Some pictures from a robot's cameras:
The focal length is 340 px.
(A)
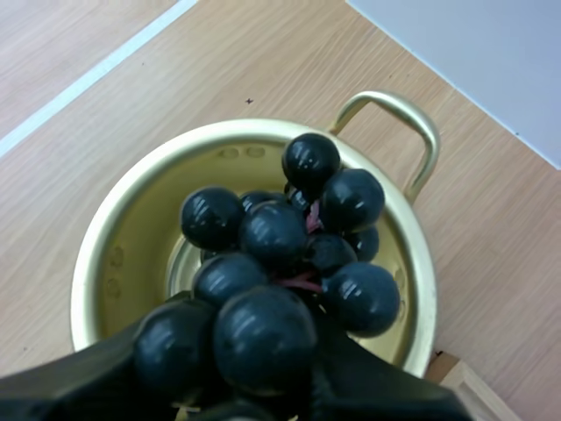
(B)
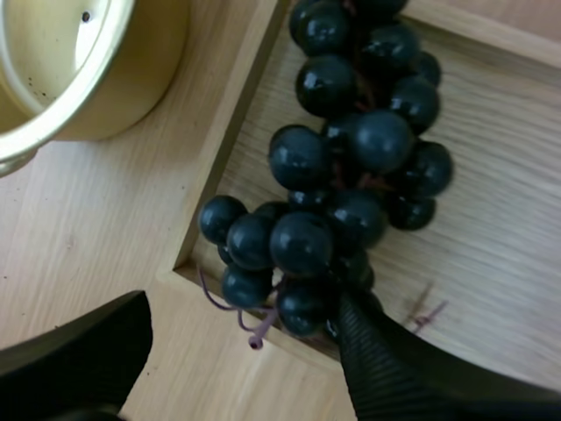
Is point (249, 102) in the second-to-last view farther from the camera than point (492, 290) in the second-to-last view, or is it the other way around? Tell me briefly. Point (249, 102) in the second-to-last view lies farther out.
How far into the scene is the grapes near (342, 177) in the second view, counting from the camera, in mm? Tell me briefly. Looks like 120 mm.
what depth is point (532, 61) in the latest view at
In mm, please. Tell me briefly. 127 mm.
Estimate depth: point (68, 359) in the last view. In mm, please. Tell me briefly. Approximately 73 mm.
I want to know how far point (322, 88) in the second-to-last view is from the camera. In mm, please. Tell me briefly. 256 mm or so.
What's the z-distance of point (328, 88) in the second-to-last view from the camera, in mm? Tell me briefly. The camera is 256 mm from point (328, 88) in the second-to-last view.
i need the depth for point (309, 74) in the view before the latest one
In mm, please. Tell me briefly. Depth: 259 mm.
